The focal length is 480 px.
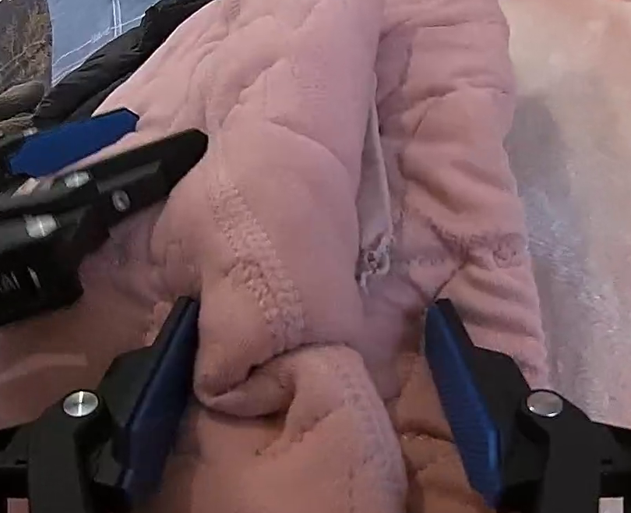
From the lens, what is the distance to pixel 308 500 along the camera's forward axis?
0.268ft

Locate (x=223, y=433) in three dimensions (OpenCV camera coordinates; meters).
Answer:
(-0.020, 0.038, 0.098)

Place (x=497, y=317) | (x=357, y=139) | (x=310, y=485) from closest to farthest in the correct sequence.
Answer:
(x=310, y=485) → (x=497, y=317) → (x=357, y=139)

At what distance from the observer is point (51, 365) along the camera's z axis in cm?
11.6

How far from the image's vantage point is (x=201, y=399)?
102 mm

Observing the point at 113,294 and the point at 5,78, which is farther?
the point at 5,78

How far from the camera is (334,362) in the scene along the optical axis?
0.320ft

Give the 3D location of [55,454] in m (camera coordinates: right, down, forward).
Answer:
(-0.042, 0.034, 0.066)

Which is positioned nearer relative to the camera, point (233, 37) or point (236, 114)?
point (236, 114)

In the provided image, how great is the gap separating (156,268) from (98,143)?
95mm

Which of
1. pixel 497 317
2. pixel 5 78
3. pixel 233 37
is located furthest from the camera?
pixel 5 78

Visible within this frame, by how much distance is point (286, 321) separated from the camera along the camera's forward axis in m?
0.098

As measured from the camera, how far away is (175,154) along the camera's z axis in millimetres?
140

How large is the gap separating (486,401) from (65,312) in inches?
4.32

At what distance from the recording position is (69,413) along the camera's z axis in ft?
0.246

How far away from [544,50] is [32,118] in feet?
1.858

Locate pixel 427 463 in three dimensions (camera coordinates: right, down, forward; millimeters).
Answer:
(24, 47, 98)

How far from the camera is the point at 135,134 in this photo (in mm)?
186

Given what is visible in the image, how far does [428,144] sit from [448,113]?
13 millimetres

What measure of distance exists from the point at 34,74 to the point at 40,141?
137.9 centimetres

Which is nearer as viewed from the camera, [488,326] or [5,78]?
[488,326]

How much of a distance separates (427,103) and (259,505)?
4.84 inches

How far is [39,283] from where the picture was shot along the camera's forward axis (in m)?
0.097
